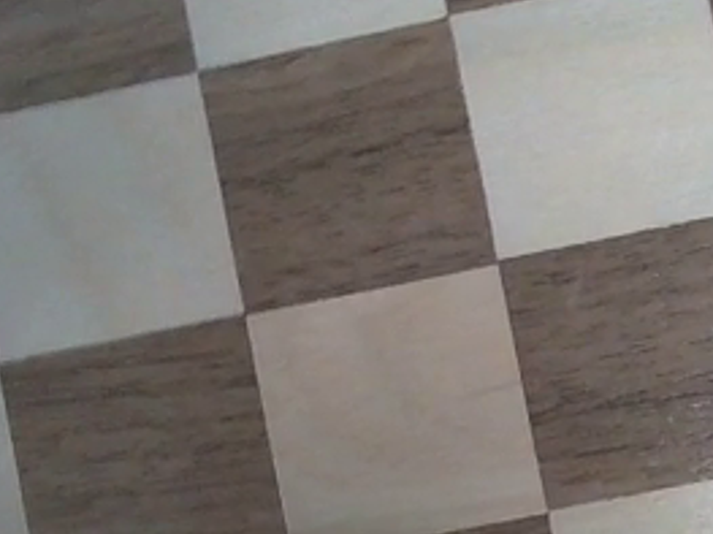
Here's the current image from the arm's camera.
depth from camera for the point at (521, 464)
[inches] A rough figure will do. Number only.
5
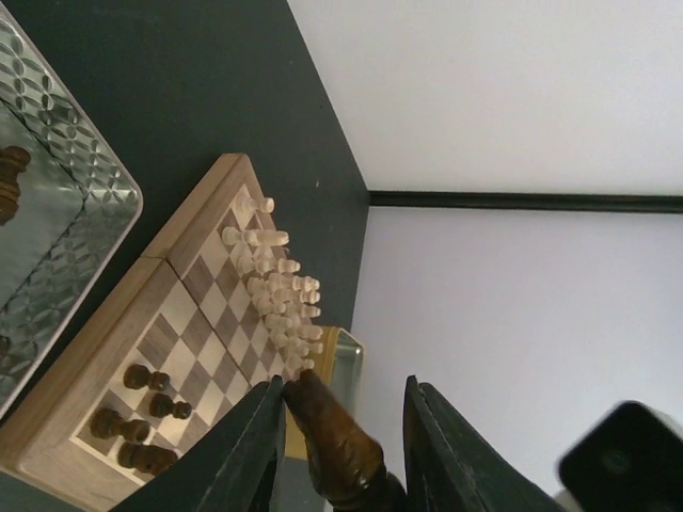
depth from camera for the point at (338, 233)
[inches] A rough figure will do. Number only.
30
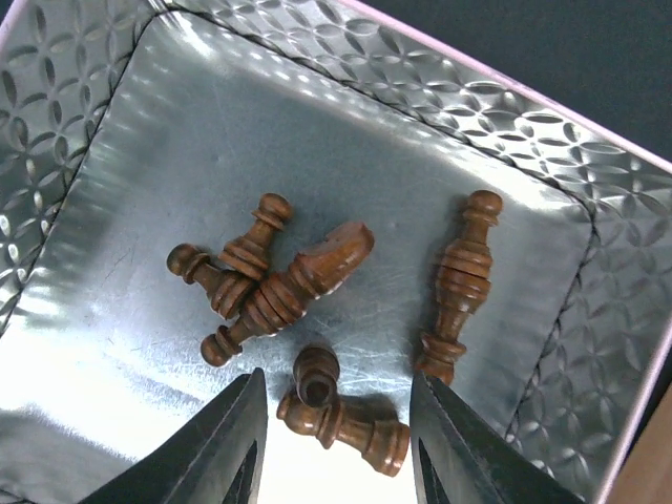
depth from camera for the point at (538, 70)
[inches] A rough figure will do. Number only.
6
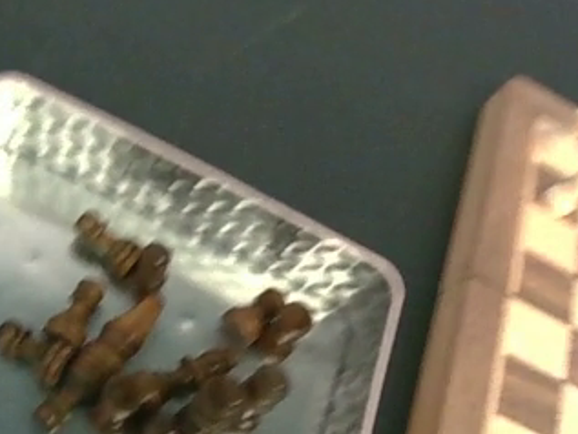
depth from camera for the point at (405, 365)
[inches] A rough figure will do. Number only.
12
